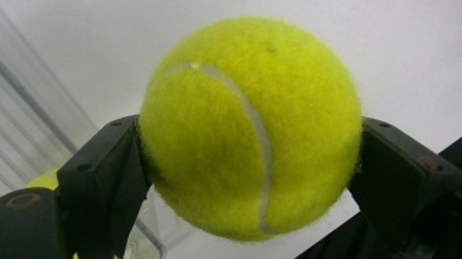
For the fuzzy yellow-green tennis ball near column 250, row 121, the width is 7cm.
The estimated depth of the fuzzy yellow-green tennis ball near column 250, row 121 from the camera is 8cm.
